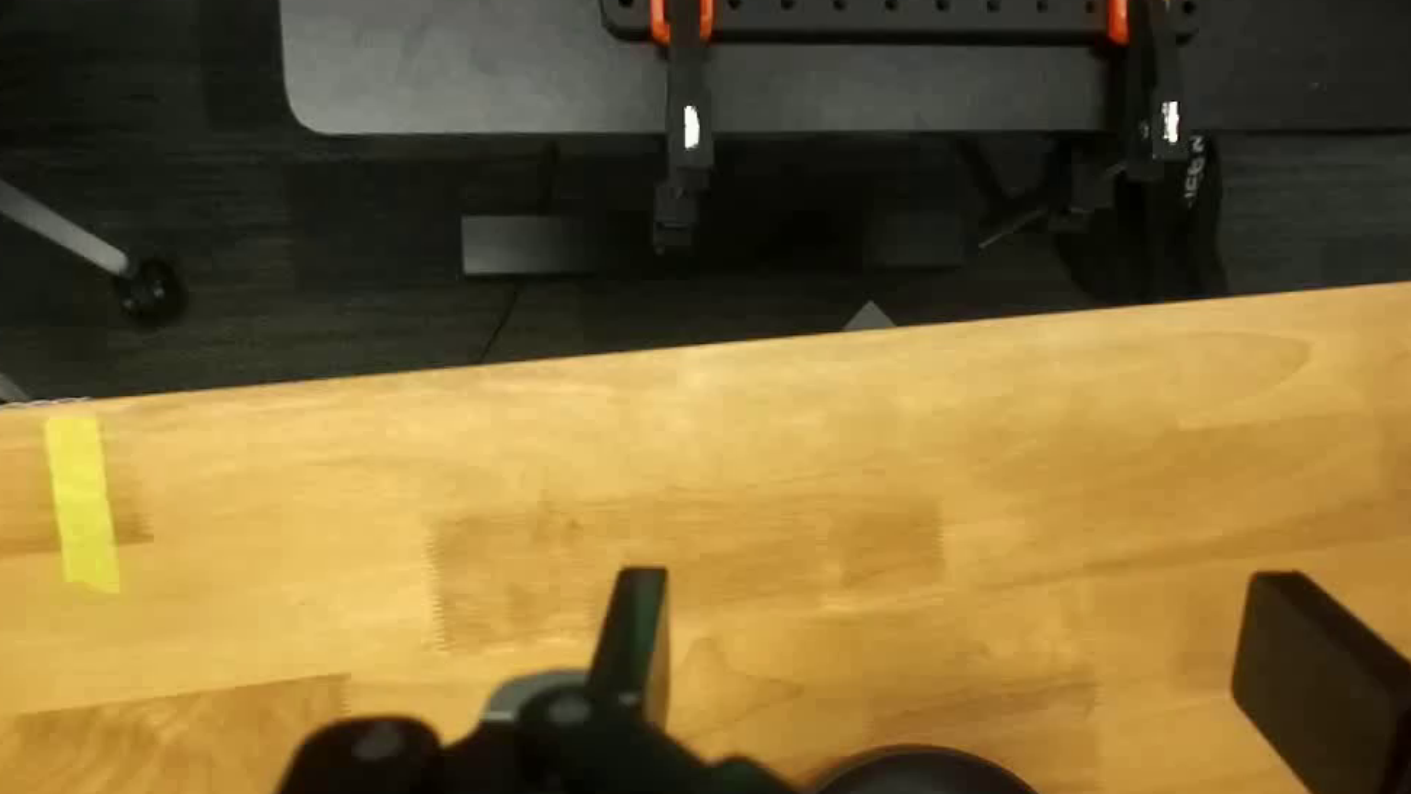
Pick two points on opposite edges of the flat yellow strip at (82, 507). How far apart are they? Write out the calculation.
Real size ≈ 8.7 cm
Edges: (69, 417), (94, 589)
Size in pixels = √((94 − 69)² + (589 − 417)²) = 174 px
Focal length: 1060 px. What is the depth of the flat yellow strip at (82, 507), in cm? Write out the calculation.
Distance from the camera = focal length × real size ÷ size in pixels = 1060 × 8.7 ÷ 174 = 53.0 cm
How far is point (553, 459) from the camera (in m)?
0.556
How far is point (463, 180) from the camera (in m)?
1.283
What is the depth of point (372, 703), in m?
0.552
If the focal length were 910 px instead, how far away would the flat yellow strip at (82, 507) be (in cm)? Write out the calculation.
Distance from the camera = focal length × real size ÷ size in pixels = 910 × 8.7 ÷ 174 = 45.5 cm
